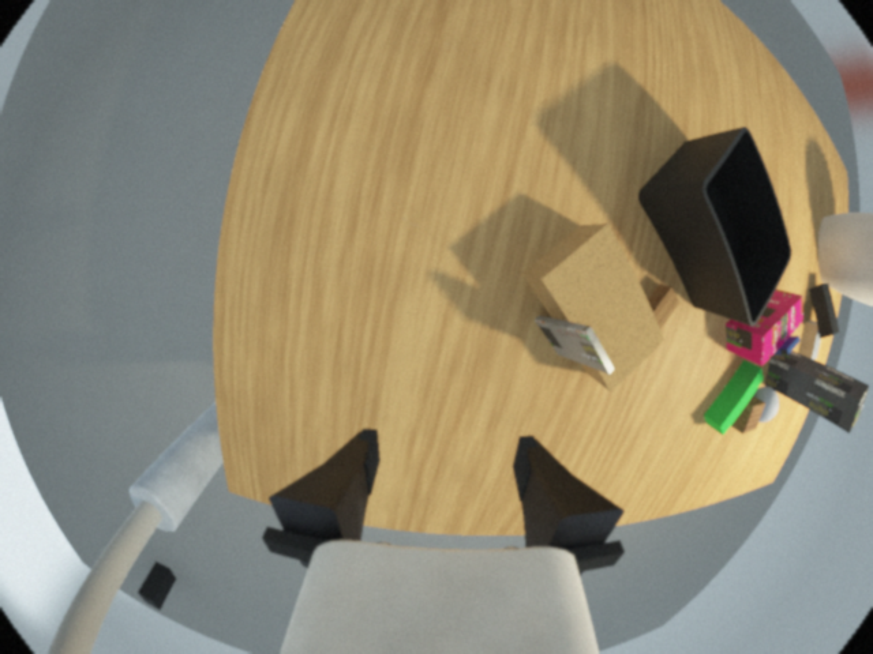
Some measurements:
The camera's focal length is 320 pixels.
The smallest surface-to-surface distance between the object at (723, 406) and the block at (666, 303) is 7.7in.
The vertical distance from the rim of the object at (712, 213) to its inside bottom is 3.1in.
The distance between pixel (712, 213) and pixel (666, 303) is 4.2in.
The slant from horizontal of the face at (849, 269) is 84°.
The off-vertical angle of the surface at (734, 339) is 0°.
